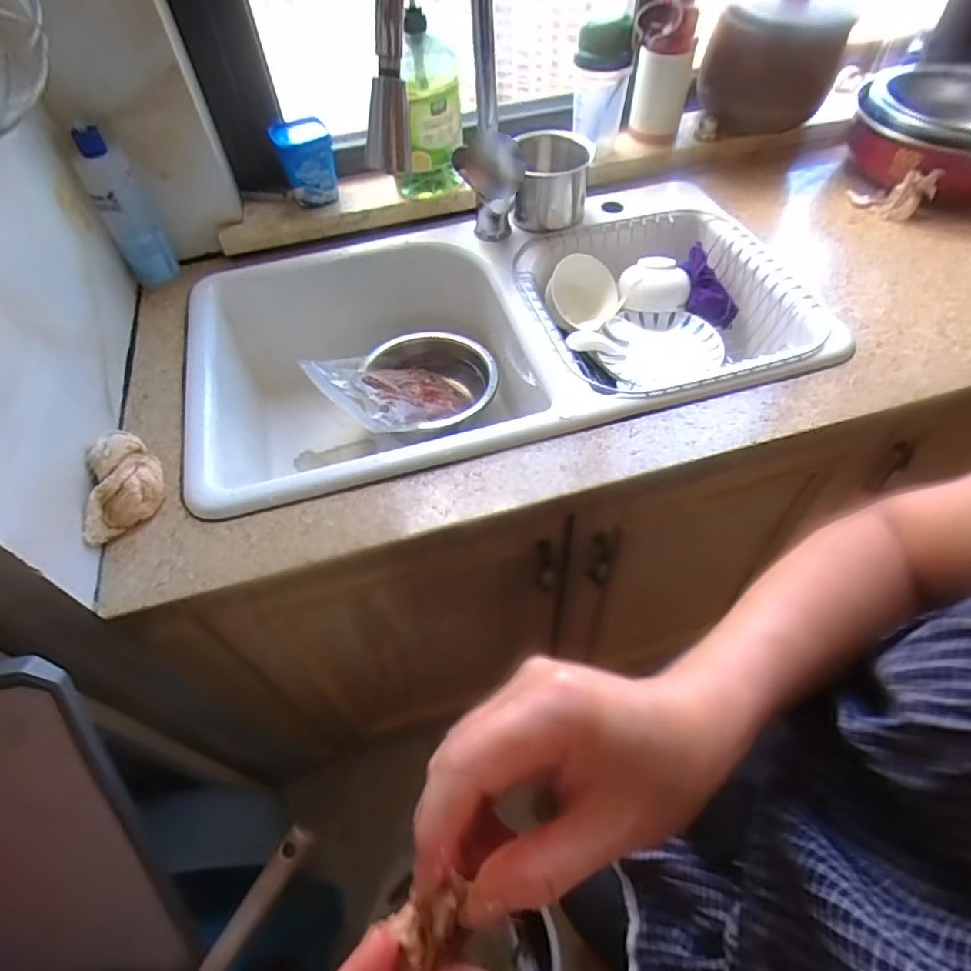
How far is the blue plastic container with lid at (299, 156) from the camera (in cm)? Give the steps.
Endpoints: (293, 121), (329, 204)
Actual span ≈ 13.6 cm
Span in pixels = √((329 - 293)² + (204 - 121)²) = 90 px
Focal length ≈ 580 px
Distance from the camera = focal length · actual span / span in pixels = 580 · 13.6 / 90 = 87.6 cm
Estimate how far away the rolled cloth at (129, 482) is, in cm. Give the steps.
Endpoints: (119, 430), (119, 537)
Actual span ≈ 11.6 cm
Span in pixels = 537 - 430 = 107 px
Distance from the camera = focal length · actual span / span in pixels = 580 · 11.6 / 107 = 62.9 cm
